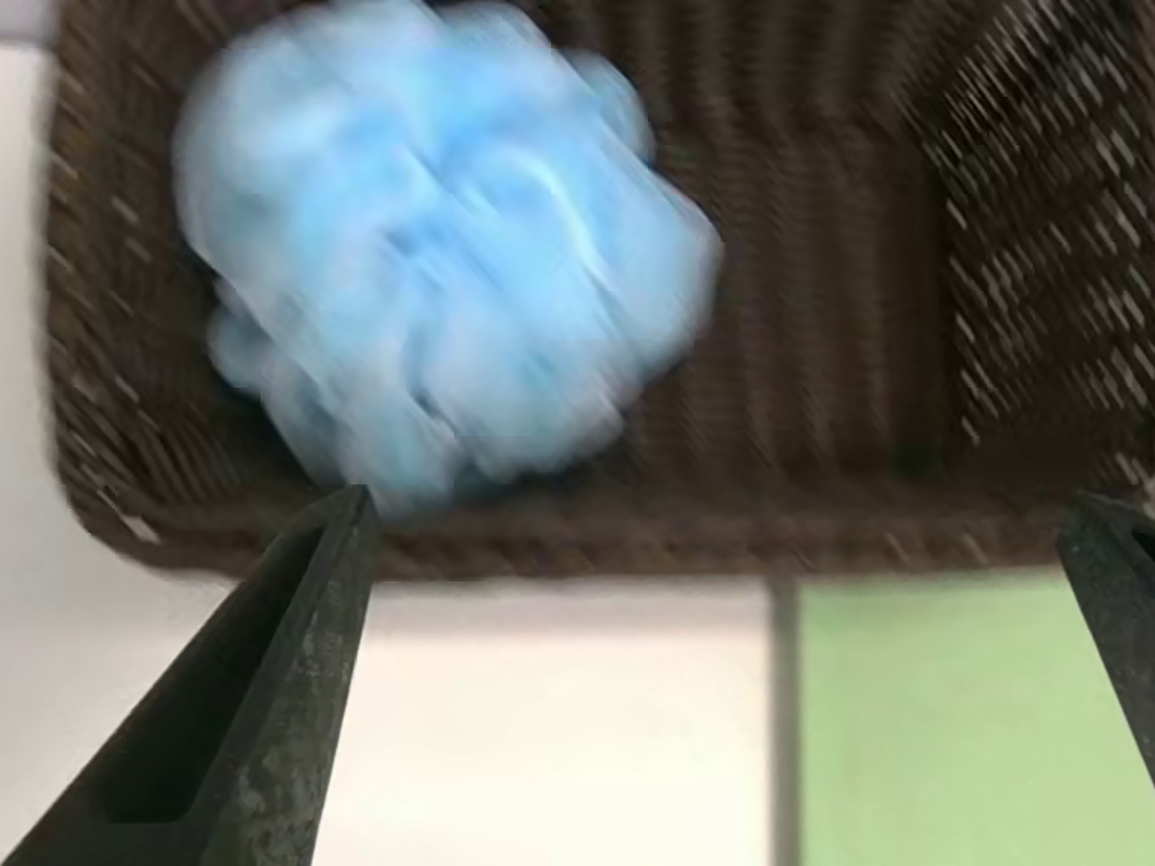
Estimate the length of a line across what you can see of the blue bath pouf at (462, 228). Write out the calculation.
Physical size: about 12.6 cm
Edges: (217, 310), (652, 165)
Size in the image = sqrt((652 - 217)^2 + (310 - 165)^2) = 459 px
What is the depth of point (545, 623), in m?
0.339
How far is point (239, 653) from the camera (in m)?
0.094
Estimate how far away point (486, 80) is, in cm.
23.8
